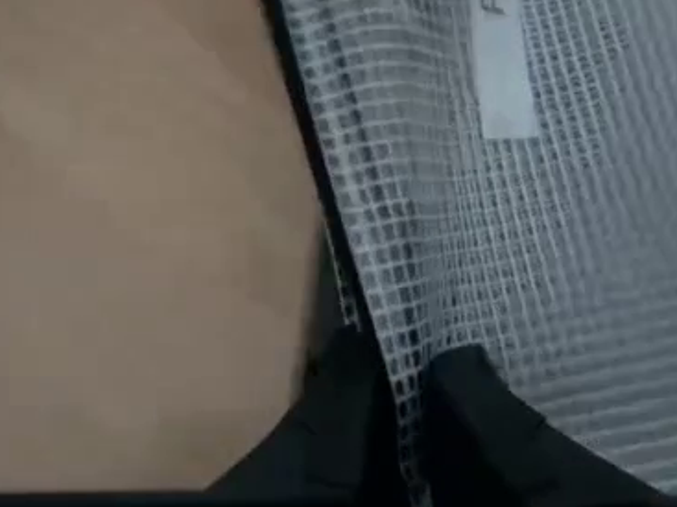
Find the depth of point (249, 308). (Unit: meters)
0.131
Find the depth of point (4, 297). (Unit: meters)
0.136
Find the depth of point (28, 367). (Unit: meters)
0.131
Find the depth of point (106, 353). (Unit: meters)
0.131
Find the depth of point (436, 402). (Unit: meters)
0.081
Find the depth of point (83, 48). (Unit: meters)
0.150
